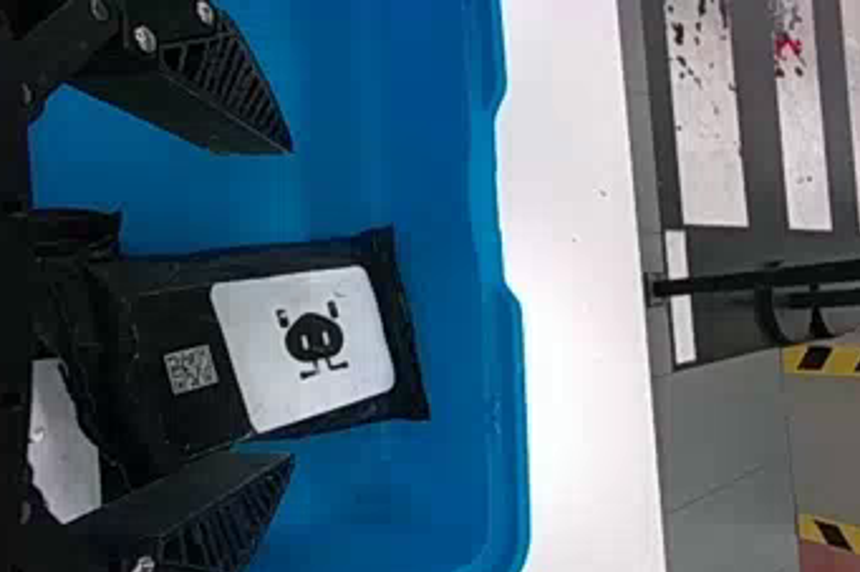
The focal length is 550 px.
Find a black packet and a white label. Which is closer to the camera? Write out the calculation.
Black packet: pixel (228, 346), depth ≈ 18.9 cm
White label: pixel (301, 321), depth ≈ 20.9 cm
Compare the depths: 18.9 < 20.9
Answer: black packet
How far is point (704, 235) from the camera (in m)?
1.786
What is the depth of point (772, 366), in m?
2.010
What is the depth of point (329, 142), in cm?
25.3
